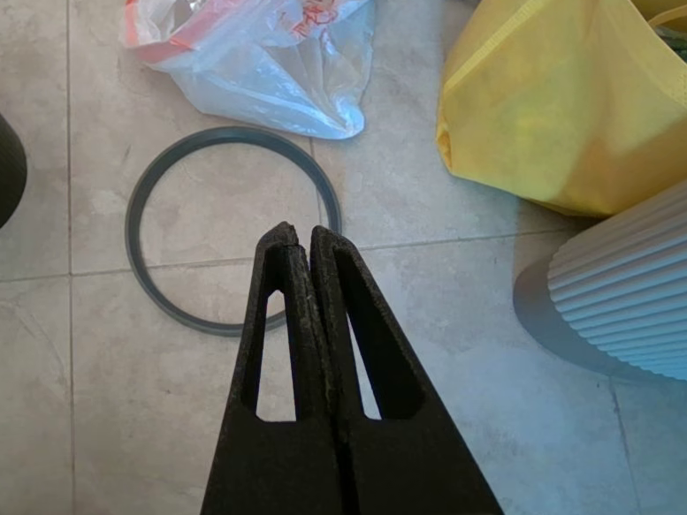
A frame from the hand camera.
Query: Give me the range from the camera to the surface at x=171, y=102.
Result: The depth is 69.8cm.
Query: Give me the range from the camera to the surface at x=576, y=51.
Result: The depth is 53.0cm.
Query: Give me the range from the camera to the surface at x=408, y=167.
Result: The depth is 71.6cm.
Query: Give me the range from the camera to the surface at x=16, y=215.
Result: The depth is 64.4cm.
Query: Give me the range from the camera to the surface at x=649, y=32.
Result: The depth is 43.3cm.
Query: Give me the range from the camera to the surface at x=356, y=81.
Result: The depth is 70.9cm.
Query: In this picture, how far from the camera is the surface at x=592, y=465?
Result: 66.2cm, roughly.
